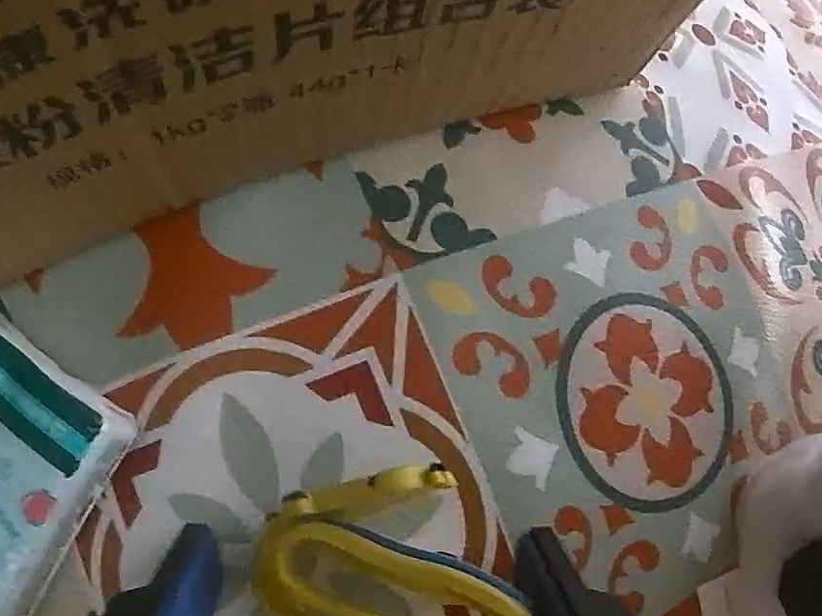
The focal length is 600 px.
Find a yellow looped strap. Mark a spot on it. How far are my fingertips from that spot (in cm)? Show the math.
Where the fingertips would meet: at (366, 542), depth ~ 13.1 cm
Yellow looped strap: at (312, 521), depth ~ 10.8 cm
Forward = object depth - fingertip depth = 10.8 - 13.1 = -2.3 cm
Right of the fingertips ~ -1.0 cm
Down from the fingertips ~ -1.0 cm
Total distance = sqrt(forward**2 + right**2 + down**2) = sqrt((-2.3)**2 + (-1.0)**2 + (-1.0)**2) = 2.7 cm
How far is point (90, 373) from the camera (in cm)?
12.7
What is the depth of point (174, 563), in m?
0.101
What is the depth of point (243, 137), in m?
0.110
